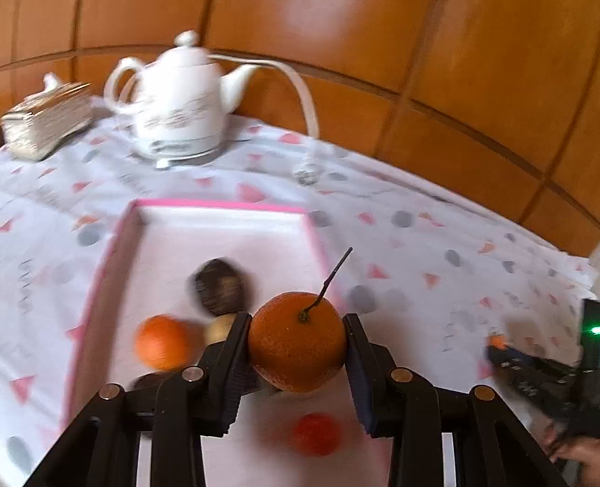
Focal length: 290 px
Can you tell me which is farther away, pixel x=77, y=142 or pixel x=361, y=440? Reply in plain English.
From the camera's viewpoint, the farther of pixel x=77, y=142 and pixel x=361, y=440 is pixel x=77, y=142.
which one closer to camera, pixel x=447, y=106 or pixel x=193, y=182? Reply in plain English.
When pixel x=447, y=106 and pixel x=193, y=182 are compared by distance to the camera, the closer is pixel x=193, y=182.
the depth at pixel x=457, y=188? Reply in plain English.
The distance between the lens and pixel x=457, y=188 is 52.1 centimeters.
Let me check the distance from pixel x=361, y=440 to pixel x=250, y=81. Reply in plain English.
Taking depth into account, pixel x=361, y=440 and pixel x=250, y=81 are 54.2 centimeters apart.
Estimate the distance from the camera to pixel x=439, y=229. Reply in plain English.
Along the camera's viewing axis, pixel x=439, y=229 is 39.6 centimeters out.
how far away is pixel x=250, y=81 from the camera in this shot
Reply in plain English.
From where the picture was taken, pixel x=250, y=81 is about 45.5 centimeters away.
